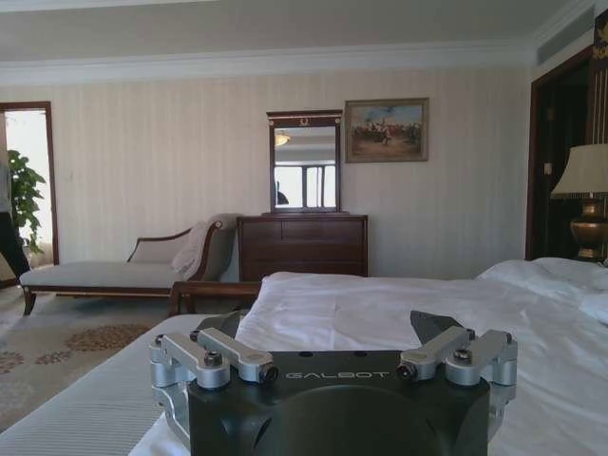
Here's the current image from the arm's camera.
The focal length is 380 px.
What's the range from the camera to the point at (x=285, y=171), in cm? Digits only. 372.5
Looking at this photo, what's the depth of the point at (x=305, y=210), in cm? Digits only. 373.7
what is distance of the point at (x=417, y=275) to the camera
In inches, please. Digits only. 146.8
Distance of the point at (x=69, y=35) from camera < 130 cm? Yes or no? No
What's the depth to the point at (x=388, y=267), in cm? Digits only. 374.9
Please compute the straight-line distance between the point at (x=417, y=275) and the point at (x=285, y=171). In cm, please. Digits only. 167.8
